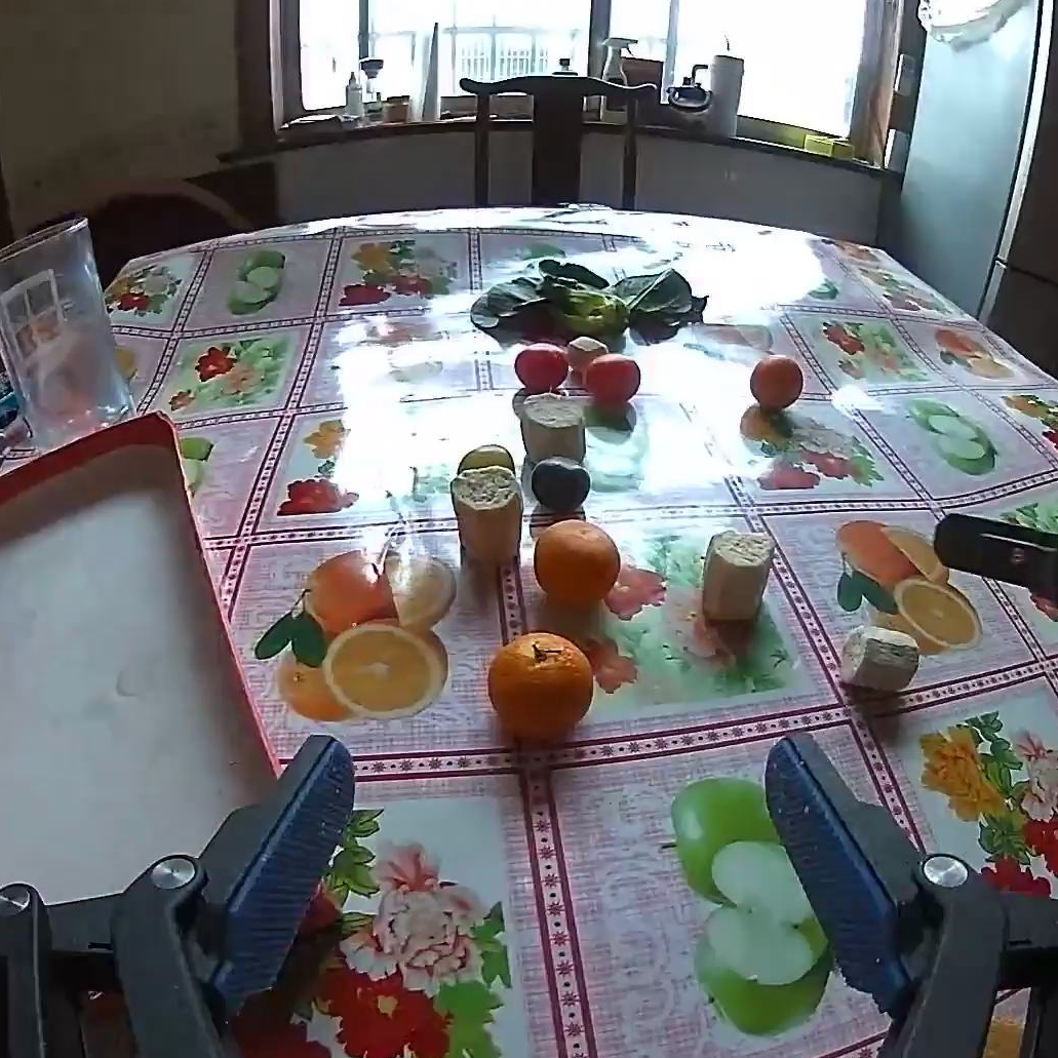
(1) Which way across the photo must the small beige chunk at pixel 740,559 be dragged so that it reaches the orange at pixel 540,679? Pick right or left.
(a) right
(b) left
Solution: b
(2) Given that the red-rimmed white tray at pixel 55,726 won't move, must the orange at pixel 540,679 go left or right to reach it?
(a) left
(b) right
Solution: a
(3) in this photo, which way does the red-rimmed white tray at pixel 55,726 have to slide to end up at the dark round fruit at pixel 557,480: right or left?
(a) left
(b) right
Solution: b
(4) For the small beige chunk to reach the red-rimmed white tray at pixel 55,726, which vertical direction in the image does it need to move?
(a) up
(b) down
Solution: b
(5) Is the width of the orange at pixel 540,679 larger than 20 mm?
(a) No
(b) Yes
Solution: b
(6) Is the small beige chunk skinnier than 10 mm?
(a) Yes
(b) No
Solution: b
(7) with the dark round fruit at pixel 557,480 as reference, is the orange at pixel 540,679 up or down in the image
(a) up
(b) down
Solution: b
